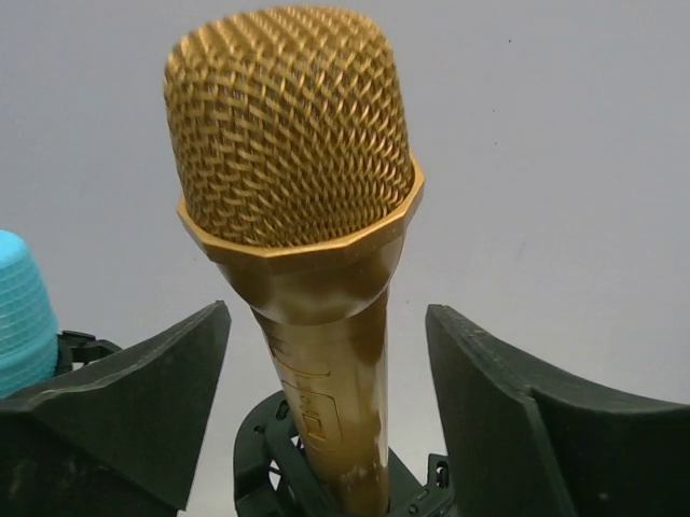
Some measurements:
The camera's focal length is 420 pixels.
Camera distance of the gold microphone at (300,172)? Give it in mm. Reply in plain English. Answer: Looks like 68 millimetres.
The blue microphone at (27,317) on the left side of the tool? Return a boolean. Answer: true
